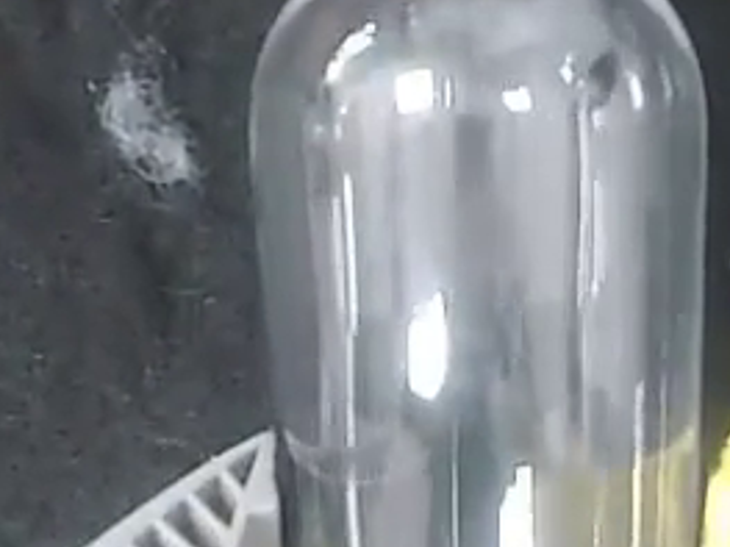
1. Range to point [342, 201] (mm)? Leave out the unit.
112
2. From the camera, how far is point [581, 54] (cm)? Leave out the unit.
11.0
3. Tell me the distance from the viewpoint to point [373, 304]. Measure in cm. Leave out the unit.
11.2
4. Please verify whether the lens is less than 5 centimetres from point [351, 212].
No.
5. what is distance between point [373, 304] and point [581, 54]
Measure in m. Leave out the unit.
0.029
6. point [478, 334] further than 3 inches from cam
Yes.
